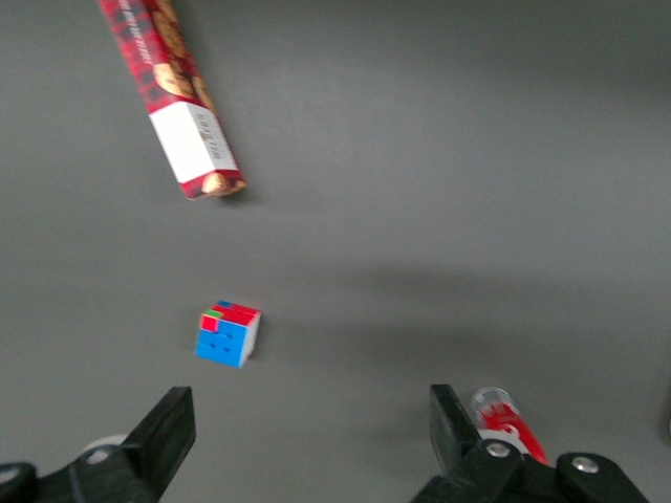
Looking at this photo, is pixel column 323, row 380 or pixel column 109, row 471 farther from where the picture was taken? Tell me briefly. The farther one is pixel column 323, row 380.
How much distance separates the camera from pixel column 257, row 469? Tell me briefly. Estimated at 22.3 in.
How far do you reckon pixel column 329, row 257 is from pixel column 125, row 391? Tell me briefly. Around 13.6 in, point to point.
Guess how far pixel column 329, row 257 is from the lens. Tell me briefly. Maybe 19.7 in.
For this image, determine the depth of pixel column 125, row 391. Tell me briefly. I'd estimate 22.0 in.
